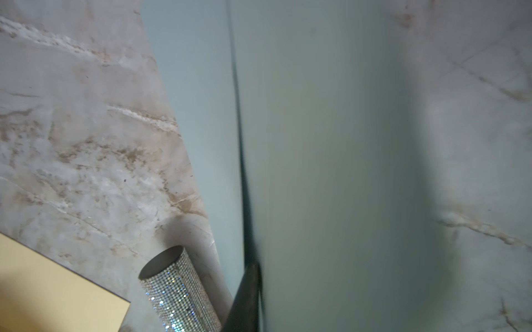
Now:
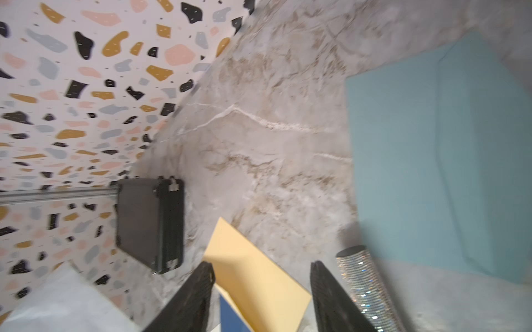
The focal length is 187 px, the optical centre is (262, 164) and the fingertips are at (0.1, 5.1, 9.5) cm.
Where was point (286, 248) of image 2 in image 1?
[87, 252]
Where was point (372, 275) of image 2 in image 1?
[187, 289]
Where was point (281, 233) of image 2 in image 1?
[75, 232]
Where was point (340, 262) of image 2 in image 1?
[145, 285]
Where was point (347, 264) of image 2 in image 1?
[153, 285]
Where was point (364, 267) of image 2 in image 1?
[175, 284]
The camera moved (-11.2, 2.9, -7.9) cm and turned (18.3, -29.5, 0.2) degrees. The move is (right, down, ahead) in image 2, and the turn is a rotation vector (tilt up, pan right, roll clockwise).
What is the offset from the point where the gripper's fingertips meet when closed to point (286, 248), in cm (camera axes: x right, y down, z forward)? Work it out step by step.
Match in image 1: (87, 252)
Lens distortion: small
Corrected for the turn = (87, 252) rotated by (-18.3, 29.5, -0.2) degrees = (201, 300)
Parallax in x = 201 - 286 = -85 px
Pixels from centre = 201 - 262 = -61 px
Depth = (focal length * move right - pixels from centre * move ahead) / parallax = (187 * (-11.2) - (-61) * (-7.9)) / (-85) = (-2094.4 - 481.9) / (-85) = -2576.3 / (-85) = 30.3 cm
Right of the camera ~ 3.9 cm
Down from the camera ~ 12.7 cm
From the fingertips = (right, down, depth) - fingertips = (3.9, 12.7, 30.3) - (0.1, 5.1, 9.5) = (3.8, 7.6, 20.8) cm
Between the fingers? no
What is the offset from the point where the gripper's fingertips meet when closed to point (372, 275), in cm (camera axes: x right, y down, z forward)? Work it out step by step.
Match in image 1: (187, 289)
Lens distortion: small
Corrected for the turn = (187, 289) rotated by (-18.3, 29.5, -0.2) degrees = (281, 386)
Parallax in y = 386 - 275 = 111 px
Pixels from centre = 386 - 164 = 222 px
Depth = (focal length * move down - pixels from centre * move ahead) / parallax = (187 * 2.9 - 222 * (-7.9)) / 111 = (542.3 - (-1753.8)) / 111 = 2296.1 / 111 = 20.7 cm
Right of the camera ~ 12.3 cm
Down from the camera ~ 11.5 cm
From the fingertips = (right, down, depth) - fingertips = (12.3, 11.5, 20.7) - (0.1, 5.1, 9.5) = (12.2, 6.4, 11.2) cm
Between the fingers? no
